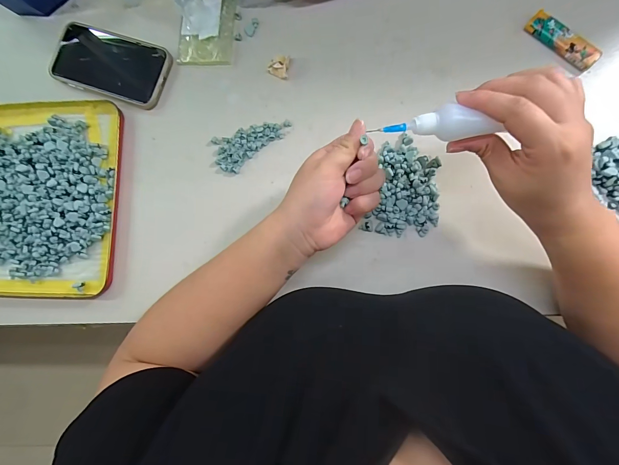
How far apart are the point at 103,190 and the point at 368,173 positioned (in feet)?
1.057

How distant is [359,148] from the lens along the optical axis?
0.270 metres

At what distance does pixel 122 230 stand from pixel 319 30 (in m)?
0.340

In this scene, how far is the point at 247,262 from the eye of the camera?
282 millimetres

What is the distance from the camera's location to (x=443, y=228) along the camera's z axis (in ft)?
1.112

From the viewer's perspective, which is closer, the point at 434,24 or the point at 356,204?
the point at 356,204

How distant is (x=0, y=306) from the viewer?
1.320 feet

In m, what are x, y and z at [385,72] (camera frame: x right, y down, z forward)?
(0.089, -0.185, 0.364)

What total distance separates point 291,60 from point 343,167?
0.615ft

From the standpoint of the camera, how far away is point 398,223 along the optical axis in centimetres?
33.6

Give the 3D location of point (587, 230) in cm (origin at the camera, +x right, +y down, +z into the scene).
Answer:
(20.7, -0.1, 23.4)

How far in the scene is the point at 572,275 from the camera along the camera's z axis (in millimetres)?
261

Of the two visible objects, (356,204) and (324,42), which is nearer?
(356,204)

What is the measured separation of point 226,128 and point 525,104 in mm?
301

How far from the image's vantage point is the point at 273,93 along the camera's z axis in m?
0.376

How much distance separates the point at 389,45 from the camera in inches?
14.29

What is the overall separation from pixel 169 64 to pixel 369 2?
0.255 metres

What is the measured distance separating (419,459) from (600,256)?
0.209 m

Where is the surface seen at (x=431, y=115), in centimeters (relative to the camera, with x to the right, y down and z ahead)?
(9.2, -8.8, 23.6)

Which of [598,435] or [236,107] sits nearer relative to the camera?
[598,435]

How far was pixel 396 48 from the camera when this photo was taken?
361 millimetres

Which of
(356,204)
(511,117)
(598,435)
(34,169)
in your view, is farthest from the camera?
(34,169)

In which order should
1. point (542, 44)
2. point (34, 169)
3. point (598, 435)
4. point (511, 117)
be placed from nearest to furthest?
point (598, 435), point (511, 117), point (542, 44), point (34, 169)
